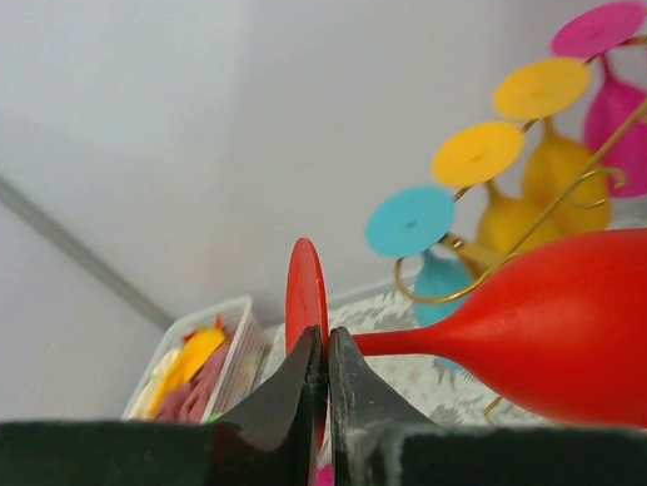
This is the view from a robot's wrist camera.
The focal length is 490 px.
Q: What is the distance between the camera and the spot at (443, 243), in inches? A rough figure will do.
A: The depth is 14in.
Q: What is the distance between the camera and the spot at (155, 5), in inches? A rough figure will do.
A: The depth is 26in.
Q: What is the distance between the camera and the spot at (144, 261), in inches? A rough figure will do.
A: The depth is 41in.
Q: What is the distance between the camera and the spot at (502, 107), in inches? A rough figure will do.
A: The depth is 16in.
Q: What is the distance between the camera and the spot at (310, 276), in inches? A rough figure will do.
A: The depth is 6in.
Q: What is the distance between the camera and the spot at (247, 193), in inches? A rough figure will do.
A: The depth is 34in.
